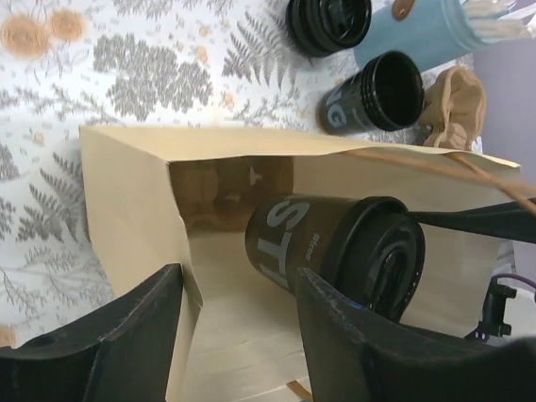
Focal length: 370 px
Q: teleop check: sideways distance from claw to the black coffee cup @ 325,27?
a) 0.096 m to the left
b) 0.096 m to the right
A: b) 0.096 m to the right
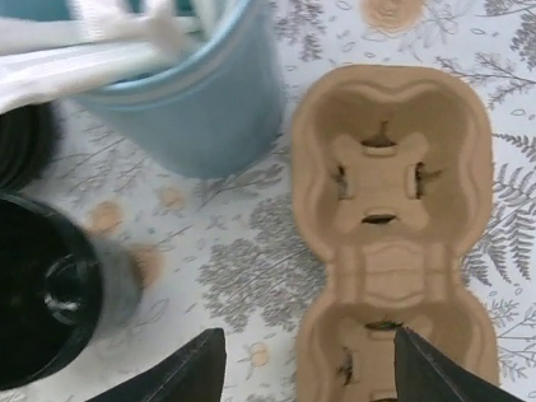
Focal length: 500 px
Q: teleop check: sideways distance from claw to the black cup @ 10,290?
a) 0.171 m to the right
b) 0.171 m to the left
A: b) 0.171 m to the left
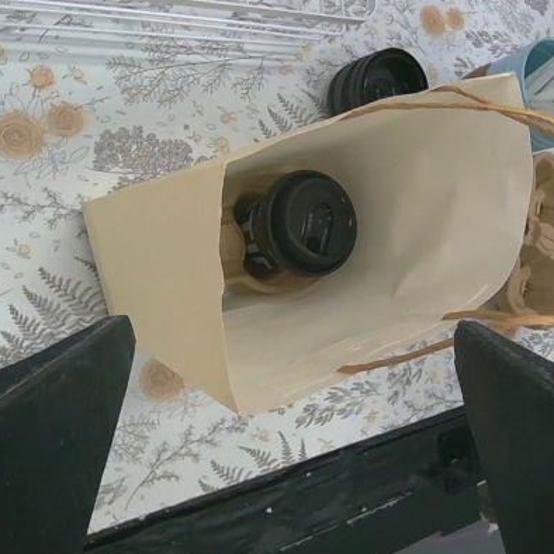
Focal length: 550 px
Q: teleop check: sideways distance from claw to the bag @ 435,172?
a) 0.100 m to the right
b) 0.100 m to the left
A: a) 0.100 m to the right
